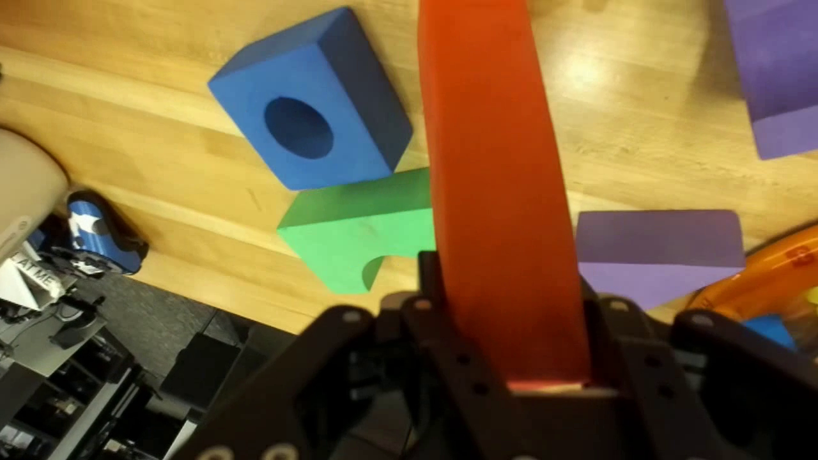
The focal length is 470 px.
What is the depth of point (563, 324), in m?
0.128
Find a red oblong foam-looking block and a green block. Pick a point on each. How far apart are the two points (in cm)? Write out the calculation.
Red oblong foam-looking block: pixel (503, 237), depth ≈ 13.6 cm
Green block: pixel (350, 224), depth ≈ 28.9 cm
Difference across the image ≈ 6.4 cm
Depth difference = 28.9 - 13.6 = 15.3 cm
Straight-line distance = sqrt(difference across the image^2 + depth difference^2) = sqrt(6.4^2 + 15.3^2) = 16.6 cm
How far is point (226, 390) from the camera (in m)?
2.312
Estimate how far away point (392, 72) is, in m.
0.239
